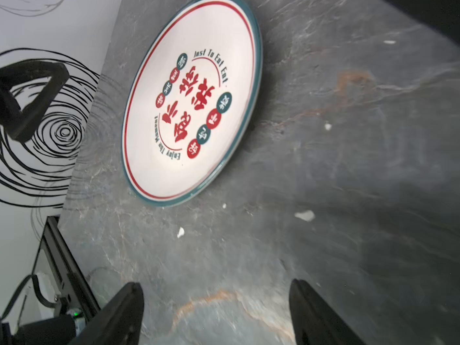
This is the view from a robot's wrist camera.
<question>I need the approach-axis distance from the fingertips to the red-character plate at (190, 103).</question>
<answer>approx. 16.8 centimeters</answer>
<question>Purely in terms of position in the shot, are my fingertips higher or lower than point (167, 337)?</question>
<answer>higher</answer>
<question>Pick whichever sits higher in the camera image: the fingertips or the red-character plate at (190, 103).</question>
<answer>the red-character plate at (190, 103)</answer>
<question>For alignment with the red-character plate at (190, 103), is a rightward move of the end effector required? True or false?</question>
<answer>false</answer>
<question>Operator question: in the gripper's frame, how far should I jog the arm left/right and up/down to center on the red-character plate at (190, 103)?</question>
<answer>left: 2.8 centimeters and up: 4.2 centimeters</answer>
